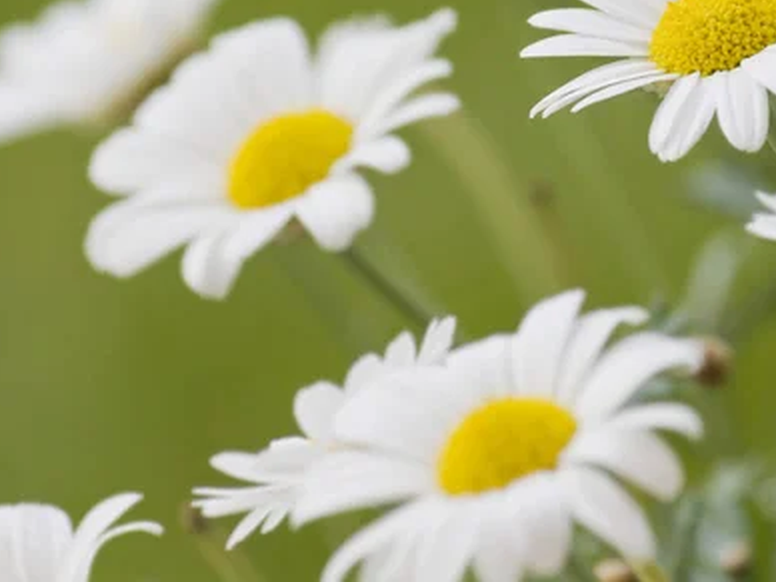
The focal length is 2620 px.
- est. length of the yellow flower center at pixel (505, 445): 0.013 metres.
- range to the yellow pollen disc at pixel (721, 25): 0.259 metres.
